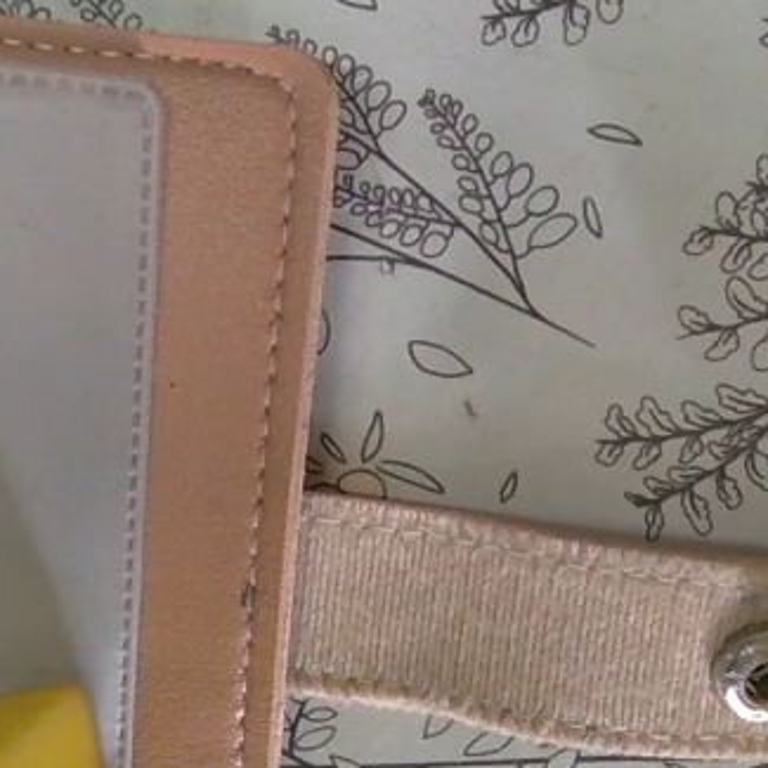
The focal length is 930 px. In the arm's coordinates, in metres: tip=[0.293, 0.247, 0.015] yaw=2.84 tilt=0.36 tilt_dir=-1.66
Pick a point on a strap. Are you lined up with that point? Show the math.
Strap: at (554, 627)
Spot straight below the gripper: (455, 716)
Error right in the image ≈ 0.011 m
Error up in the image ≈ 0.010 m
Image right, in the arm's axes = (cos(yaw), sin(yaw)) = (cos(2.84), sin(2.84)) = (-0.955, 0.297)
Image up, in the arm's axes = (-sin(yaw), cos(yaw)) = (-0.297, -0.955)
Move = error right × image right + error up × image up = 0.011 × (-0.955, 0.297) + 0.010 × (-0.297, -0.955) = (-0.013, -0.006) m
Target = tip + move = (0.293, 0.247) + (-0.013, -0.006) = (0.280, 0.241) m
Distance to move = √((-0.013)² + (-0.006)²) = 0.014 m
Lined up (within 0.02 m)? 0.014 < 0.02, so yes
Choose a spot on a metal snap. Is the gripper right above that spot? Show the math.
Metal snap: at (762, 677)
Spot straight below the gripper: (455, 716)
Error right in the image ≈ 0.032 m
Error up in the image ≈ 0.005 m
Image right, in the arm's axes = (cos(yaw), sin(yaw)) = (cos(2.84), sin(2.84)) = (-0.955, 0.297)
Image up, in the arm's axes = (-sin(yaw), cos(yaw)) = (-0.297, -0.955)
Move = error right × image right + error up × image up = 0.032 × (-0.955, 0.297) + 0.005 × (-0.297, -0.955) = (-0.032, 0.005) m
Target = tip + move = (0.293, 0.247) + (-0.032, 0.005) = (0.261, 0.252) m
Distance to move = √((-0.032)² + 0.005²) = 0.032 m
Lined up (within 0.02 m)? 0.032 ≥ 0.02, so no
